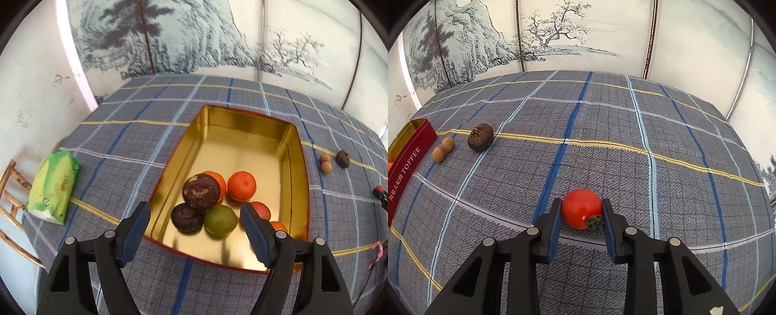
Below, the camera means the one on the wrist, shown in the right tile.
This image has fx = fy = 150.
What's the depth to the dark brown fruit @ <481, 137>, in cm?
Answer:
It's about 16.0 cm away.
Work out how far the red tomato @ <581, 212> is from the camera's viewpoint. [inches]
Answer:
The depth is 3.9 in.
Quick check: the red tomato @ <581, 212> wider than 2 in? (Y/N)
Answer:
N
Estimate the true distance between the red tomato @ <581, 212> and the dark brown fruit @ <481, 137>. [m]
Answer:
Best guess: 0.160 m.
